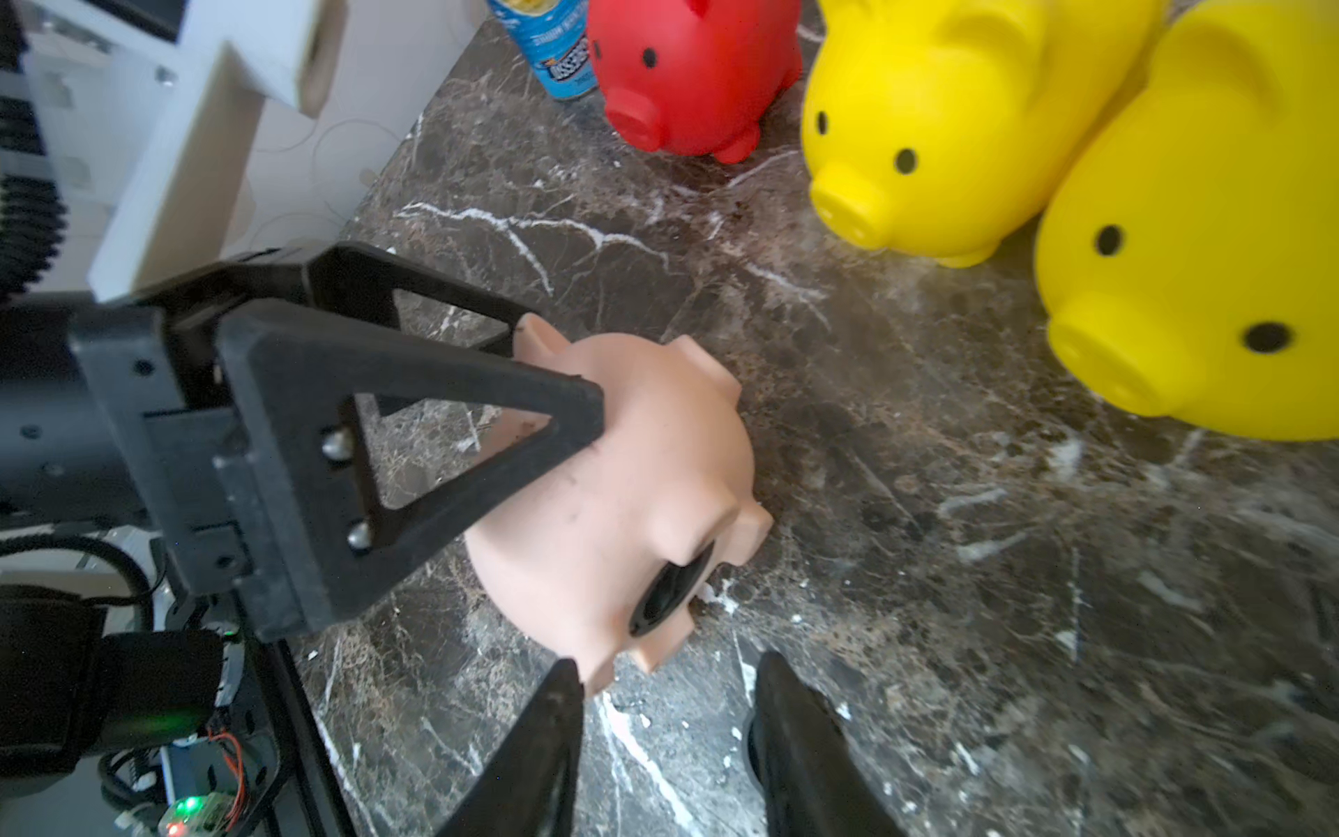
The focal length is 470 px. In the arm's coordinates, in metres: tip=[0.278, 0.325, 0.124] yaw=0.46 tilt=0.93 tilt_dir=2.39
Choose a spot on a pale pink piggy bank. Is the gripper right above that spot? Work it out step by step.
Pale pink piggy bank: at (597, 553)
Where the gripper would land: (786, 653)
Offset right in the picture ≈ -0.035 m
Offset up in the picture ≈ 0.028 m
Picture right, in the arm's axes = (cos(yaw), sin(yaw)) = (cos(0.46), sin(0.46)) = (0.896, 0.444)
Picture up, in the arm's axes = (-sin(yaw), cos(yaw)) = (-0.444, 0.896)
Move = offset right · picture right + offset up · picture up = -0.035 · (0.896, 0.444) + 0.028 · (-0.444, 0.896) = (-0.044, 0.010) m
Target = tip + move = (0.278, 0.325) + (-0.044, 0.010) = (0.234, 0.335) m
Distance to move = √((-0.044)² + 0.010²) = 0.045 m
Lined up (within 0.02 m)? 0.045 ≥ 0.02, so no
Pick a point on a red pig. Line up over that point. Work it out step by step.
Red pig: at (694, 62)
Where the gripper would land: (786, 653)
Offset right in the picture ≈ -0.006 m
Offset up in the picture ≈ 0.234 m
Picture right, in the arm's axes = (cos(yaw), sin(yaw)) = (cos(0.46), sin(0.46)) = (0.896, 0.444)
Picture up, in the arm's axes = (-sin(yaw), cos(yaw)) = (-0.444, 0.896)
Move = offset right · picture right + offset up · picture up = -0.006 · (0.896, 0.444) + 0.234 · (-0.444, 0.896) = (-0.109, 0.207) m
Target = tip + move = (0.278, 0.325) + (-0.109, 0.207) = (0.169, 0.532) m
Distance to move = √((-0.109)² + 0.207²) = 0.234 m
Lined up before the move (within 0.02 m)? 0.234 ≥ 0.02, so no
